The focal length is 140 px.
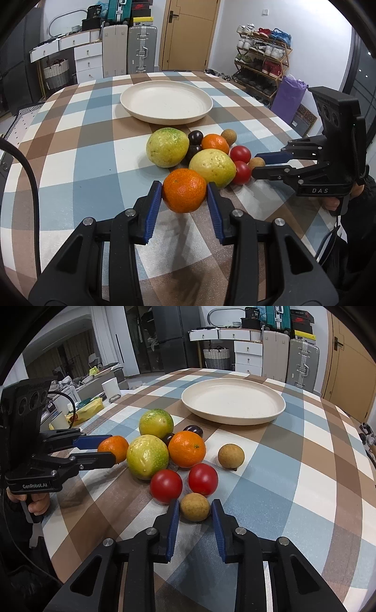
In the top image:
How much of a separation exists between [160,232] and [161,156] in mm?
93

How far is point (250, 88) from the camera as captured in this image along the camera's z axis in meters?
1.76

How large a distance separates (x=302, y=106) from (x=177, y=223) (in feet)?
6.34

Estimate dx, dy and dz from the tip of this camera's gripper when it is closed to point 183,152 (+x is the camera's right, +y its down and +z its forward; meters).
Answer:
(-0.001, -0.028, 0.063)

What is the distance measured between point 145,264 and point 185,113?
0.30 m

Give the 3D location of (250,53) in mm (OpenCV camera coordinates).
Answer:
(986, -1405, 1657)

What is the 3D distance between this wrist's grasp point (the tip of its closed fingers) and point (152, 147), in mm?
77

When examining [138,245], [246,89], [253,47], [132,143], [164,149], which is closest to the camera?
[138,245]

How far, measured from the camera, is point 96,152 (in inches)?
8.43

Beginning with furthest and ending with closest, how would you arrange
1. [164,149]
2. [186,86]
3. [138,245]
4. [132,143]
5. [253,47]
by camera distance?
1. [253,47]
2. [186,86]
3. [132,143]
4. [164,149]
5. [138,245]

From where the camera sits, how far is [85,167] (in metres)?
0.19

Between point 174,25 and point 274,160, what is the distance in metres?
2.71

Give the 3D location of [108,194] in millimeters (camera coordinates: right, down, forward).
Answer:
(-100, 62, 167)

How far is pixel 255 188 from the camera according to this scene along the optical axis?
0.21 m

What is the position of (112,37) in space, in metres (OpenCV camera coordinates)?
(-0.912, -1.403, 1.257)

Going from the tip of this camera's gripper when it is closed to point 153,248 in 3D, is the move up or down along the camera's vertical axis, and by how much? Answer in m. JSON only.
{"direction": "down", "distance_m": 0.076}

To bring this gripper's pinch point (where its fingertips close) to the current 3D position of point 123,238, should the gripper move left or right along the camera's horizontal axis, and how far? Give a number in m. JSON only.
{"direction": "left", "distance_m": 0.028}

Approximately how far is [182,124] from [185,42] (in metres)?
2.66

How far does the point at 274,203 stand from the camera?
0.19 meters

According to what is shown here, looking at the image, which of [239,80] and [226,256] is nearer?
[226,256]

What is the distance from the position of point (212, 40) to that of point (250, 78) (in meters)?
1.32

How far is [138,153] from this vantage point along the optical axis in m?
0.23

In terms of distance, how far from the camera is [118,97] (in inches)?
14.46

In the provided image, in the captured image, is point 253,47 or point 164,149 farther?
point 253,47

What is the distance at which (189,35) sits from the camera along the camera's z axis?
6.778 feet

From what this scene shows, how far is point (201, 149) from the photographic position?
0.729ft

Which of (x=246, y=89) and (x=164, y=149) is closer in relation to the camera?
(x=164, y=149)
